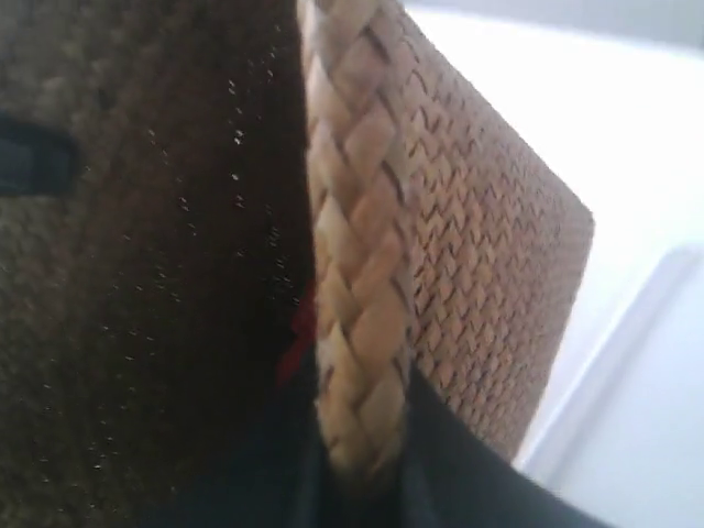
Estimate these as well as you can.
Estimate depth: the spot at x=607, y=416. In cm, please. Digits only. 41.5
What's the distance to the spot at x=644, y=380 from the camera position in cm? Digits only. 42.4
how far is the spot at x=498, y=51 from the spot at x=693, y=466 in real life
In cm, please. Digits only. 51.5
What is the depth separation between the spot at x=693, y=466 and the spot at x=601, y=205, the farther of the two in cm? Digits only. 14.4
